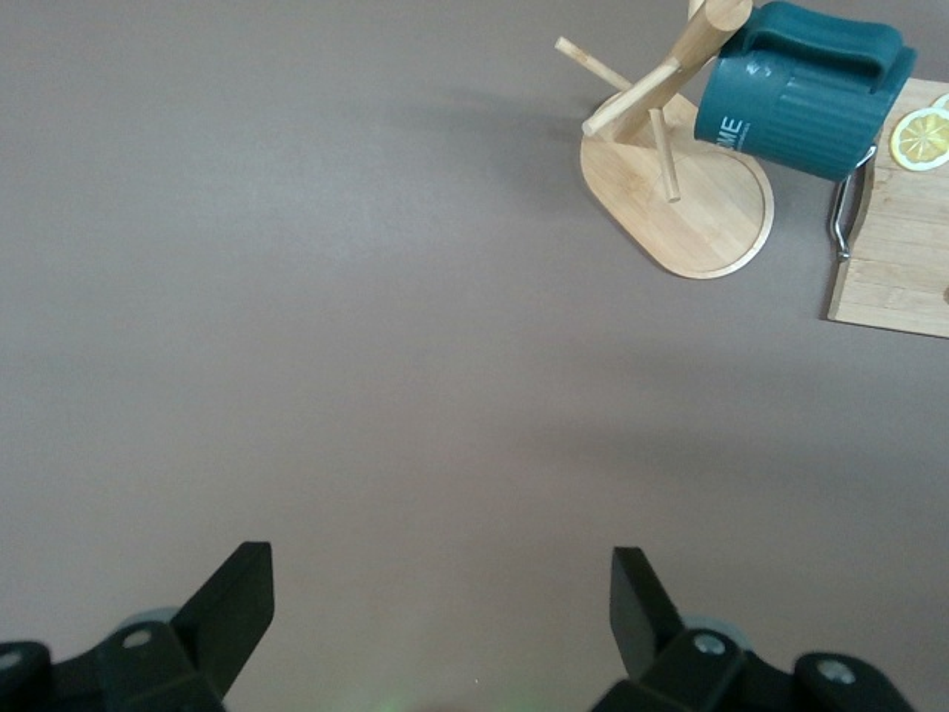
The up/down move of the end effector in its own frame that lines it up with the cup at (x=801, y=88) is 8.0 inches up.
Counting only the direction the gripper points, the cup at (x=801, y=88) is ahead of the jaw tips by 6.9 inches.
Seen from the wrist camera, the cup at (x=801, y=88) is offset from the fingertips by 7.5 inches right.
